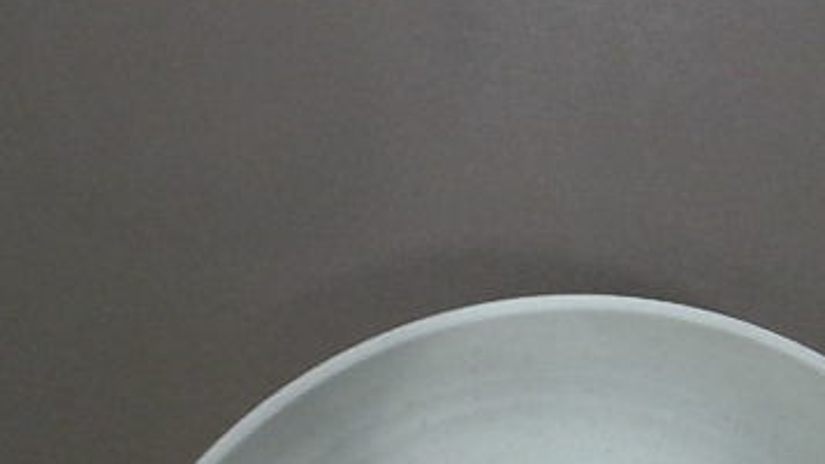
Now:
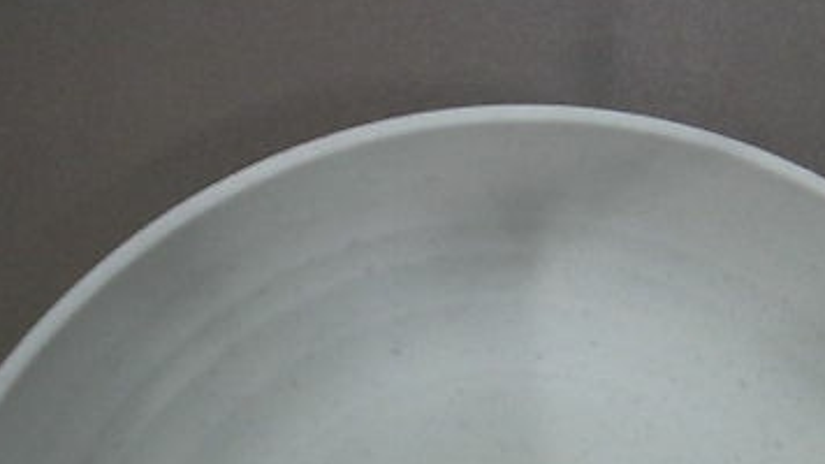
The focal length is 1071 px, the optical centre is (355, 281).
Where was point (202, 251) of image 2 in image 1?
[291, 424]
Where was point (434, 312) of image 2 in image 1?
[480, 454]
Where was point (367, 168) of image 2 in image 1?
[424, 347]
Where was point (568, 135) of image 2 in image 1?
[590, 314]
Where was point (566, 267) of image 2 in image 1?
[590, 413]
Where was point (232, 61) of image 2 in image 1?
[301, 236]
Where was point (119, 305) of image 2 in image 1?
out of view
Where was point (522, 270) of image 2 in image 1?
[553, 416]
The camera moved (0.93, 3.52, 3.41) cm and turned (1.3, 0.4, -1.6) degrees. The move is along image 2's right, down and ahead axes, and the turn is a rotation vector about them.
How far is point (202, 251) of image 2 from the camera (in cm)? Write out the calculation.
Match in image 1: (291, 424)
Lens distortion: small
With the camera's turn undone = (291, 424) rotated by (-1.3, -0.4, 1.6) degrees = (279, 447)
Parallax in y = 447 - 251 = 196 px
Pixels from centre = 447 - 281 = 166 px
Depth = (focal length × move down - pixels from centre × move ahead) / parallax = (1071 × 3.52 - 166 × 3.41) / 196 = (3769.92 - 566.06) / 196 = 3203.86 / 196 = 16.3 cm
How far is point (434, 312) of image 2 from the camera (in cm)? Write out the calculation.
Match in image 1: (480, 454)
Lens distortion: small
With the camera's turn undone = (480, 454) rotated by (-1.3, -0.4, 1.6) degrees = (468, 482)
Parallax in y = 482 - 312 = 170 px
Pixels from centre = 482 - 281 = 201 px
Depth = (focal length × move down - pixels from centre × move ahead) / parallax = (1071 × 3.52 - 201 × 3.41) / 170 = (3769.92 - 685.41) / 170 = 3084.51 / 170 = 18.1 cm
